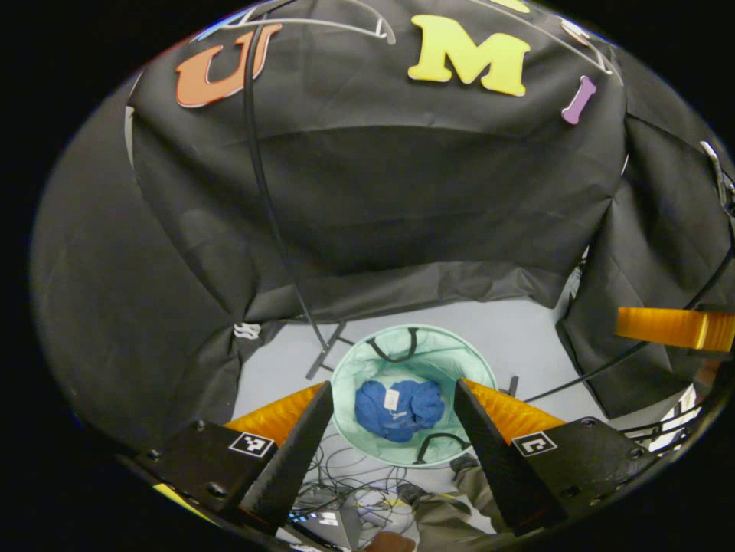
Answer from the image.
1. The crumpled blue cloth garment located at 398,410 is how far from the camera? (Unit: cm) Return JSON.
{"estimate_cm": 59.4}
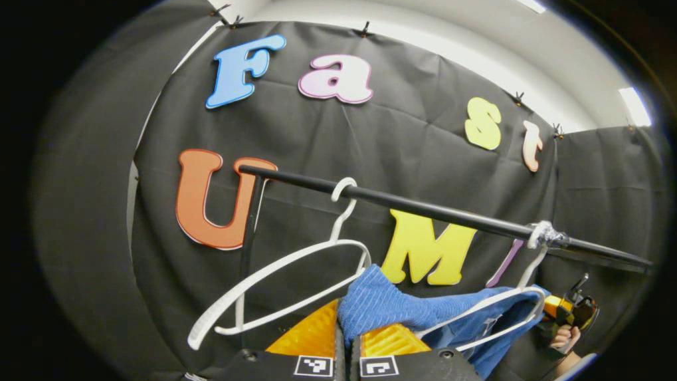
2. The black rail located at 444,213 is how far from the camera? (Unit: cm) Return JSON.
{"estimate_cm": 18.5}
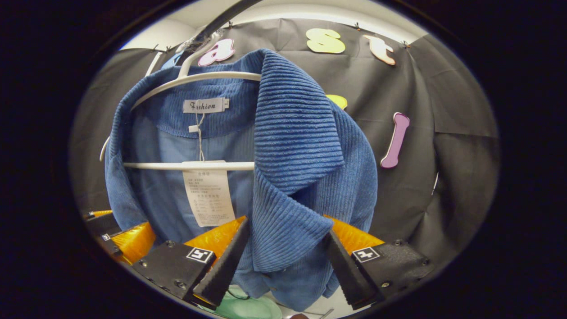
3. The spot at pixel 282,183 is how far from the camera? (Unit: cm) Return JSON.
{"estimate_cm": 9.3}
